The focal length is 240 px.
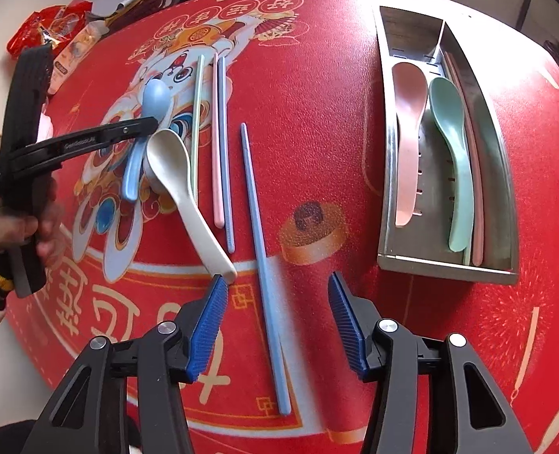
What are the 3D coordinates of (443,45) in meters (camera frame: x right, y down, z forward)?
(0.192, -0.209, 0.173)

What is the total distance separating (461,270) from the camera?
0.324 ft

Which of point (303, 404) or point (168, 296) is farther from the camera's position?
point (168, 296)

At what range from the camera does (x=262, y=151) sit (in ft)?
0.612

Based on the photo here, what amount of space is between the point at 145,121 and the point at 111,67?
32.8 cm

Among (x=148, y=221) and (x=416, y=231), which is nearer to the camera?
(x=416, y=231)

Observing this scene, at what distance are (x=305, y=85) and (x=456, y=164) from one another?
0.148 metres

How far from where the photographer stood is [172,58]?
26.3 centimetres

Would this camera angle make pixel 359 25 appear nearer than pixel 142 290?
No

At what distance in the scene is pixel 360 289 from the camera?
146 mm

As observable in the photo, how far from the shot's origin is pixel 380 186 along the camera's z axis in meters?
0.161

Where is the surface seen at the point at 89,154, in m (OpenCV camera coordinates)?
(-0.260, -0.098, 0.247)

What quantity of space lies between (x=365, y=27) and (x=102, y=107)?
0.397 m

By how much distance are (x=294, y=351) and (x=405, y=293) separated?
0.081m

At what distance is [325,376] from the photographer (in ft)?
0.443

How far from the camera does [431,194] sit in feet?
0.494

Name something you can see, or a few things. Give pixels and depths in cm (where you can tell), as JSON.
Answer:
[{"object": "green spoon", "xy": [449, 137], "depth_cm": 14.1}, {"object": "white spoon", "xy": [177, 173], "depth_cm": 18.4}, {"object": "light blue chopstick", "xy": [254, 206], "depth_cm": 17.0}, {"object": "blue spoon", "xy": [156, 96], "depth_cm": 19.9}, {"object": "pink spoon", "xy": [408, 118], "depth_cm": 15.3}, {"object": "steel tray", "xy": [509, 196]}]

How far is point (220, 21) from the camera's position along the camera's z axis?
273mm
